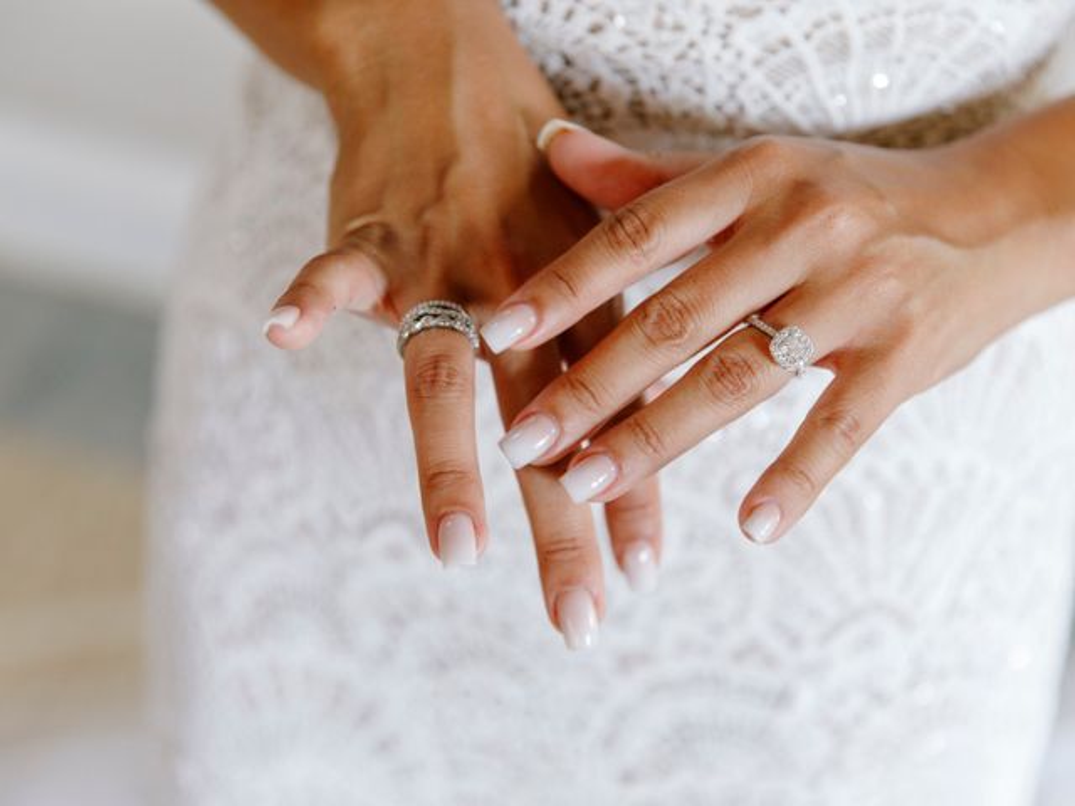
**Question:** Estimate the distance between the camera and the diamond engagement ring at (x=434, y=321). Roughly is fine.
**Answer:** 53 centimetres.

